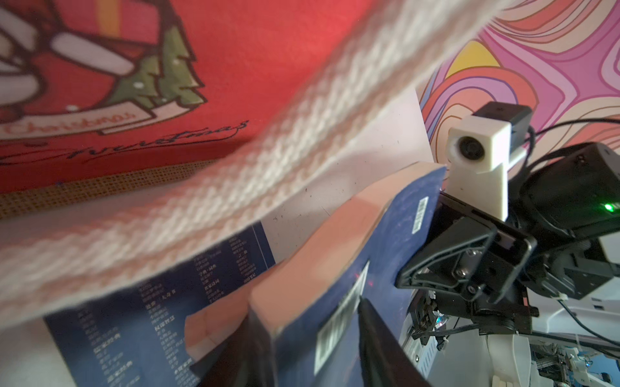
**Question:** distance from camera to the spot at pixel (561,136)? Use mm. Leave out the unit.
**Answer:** 490

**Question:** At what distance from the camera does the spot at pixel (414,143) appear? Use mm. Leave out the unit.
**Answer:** 538

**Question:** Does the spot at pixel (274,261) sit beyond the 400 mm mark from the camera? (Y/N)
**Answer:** N

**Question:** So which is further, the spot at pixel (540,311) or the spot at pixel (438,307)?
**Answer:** spot at pixel (438,307)

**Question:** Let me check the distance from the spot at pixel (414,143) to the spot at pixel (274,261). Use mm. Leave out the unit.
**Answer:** 472

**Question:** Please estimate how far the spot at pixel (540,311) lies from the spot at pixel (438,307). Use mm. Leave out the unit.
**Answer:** 143

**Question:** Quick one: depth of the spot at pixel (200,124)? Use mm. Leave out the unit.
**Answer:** 115

